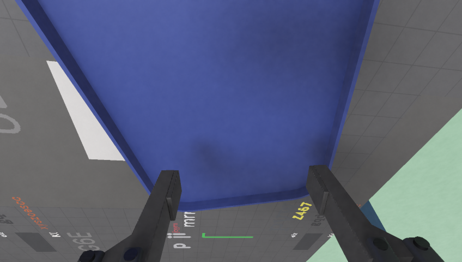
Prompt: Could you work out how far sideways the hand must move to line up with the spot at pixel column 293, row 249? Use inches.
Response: 4 inches to the right

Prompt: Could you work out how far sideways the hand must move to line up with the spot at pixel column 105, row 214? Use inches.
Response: 6 inches to the left

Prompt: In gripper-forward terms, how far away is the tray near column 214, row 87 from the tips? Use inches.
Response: 2 inches

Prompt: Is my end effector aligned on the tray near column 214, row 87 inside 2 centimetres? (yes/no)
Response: no

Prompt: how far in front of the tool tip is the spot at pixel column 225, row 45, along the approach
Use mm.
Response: 39 millimetres

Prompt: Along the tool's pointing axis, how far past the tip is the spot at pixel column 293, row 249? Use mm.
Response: 131 millimetres

